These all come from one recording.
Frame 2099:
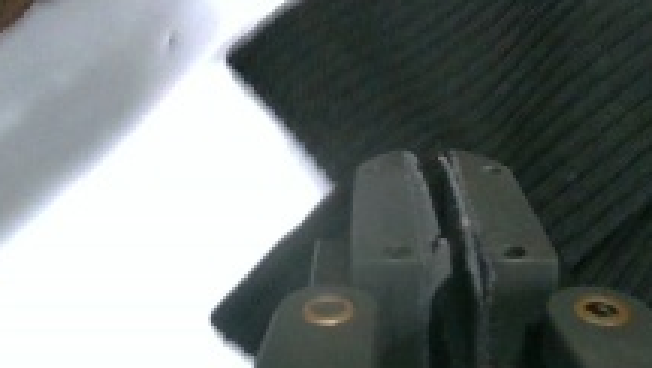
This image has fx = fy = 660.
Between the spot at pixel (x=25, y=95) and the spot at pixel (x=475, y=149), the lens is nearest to the spot at pixel (x=475, y=149).
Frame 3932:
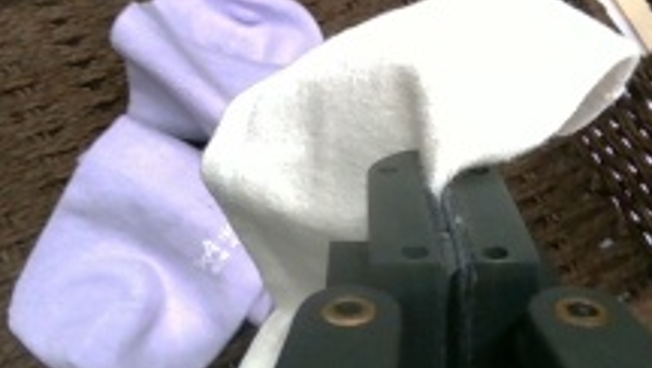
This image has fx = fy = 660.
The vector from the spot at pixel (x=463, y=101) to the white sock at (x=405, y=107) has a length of 1.0 cm.
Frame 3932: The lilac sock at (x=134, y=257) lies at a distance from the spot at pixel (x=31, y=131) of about 7.0 cm.
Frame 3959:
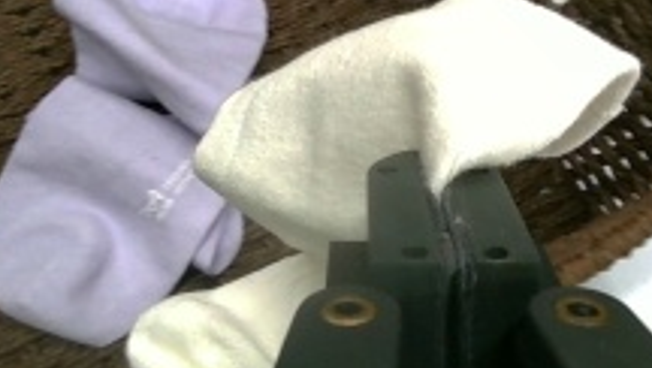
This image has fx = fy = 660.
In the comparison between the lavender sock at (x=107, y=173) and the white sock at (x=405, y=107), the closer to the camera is the white sock.
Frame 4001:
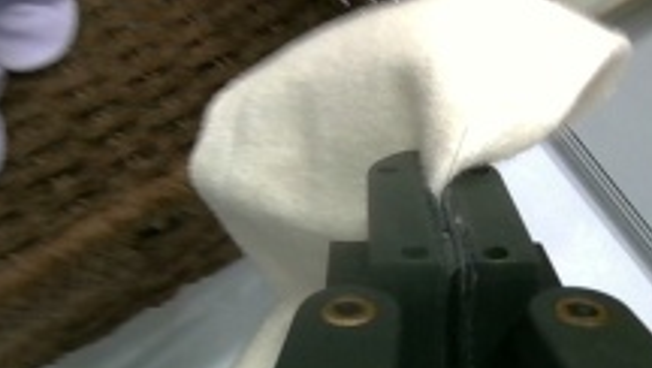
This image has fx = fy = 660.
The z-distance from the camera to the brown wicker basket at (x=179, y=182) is 12.7 cm.
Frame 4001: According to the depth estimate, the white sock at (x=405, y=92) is 11.2 cm from the camera.
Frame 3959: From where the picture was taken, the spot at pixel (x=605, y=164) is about 28.9 cm away.
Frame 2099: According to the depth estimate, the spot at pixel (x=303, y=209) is 11.5 cm from the camera.
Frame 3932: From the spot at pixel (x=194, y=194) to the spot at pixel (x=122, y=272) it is 3.9 cm.
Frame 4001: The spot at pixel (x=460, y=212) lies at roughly 9.0 cm from the camera.
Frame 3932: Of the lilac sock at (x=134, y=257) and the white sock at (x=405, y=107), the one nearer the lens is the white sock.
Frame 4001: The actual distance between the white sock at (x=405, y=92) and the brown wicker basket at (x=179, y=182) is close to 4.7 cm.
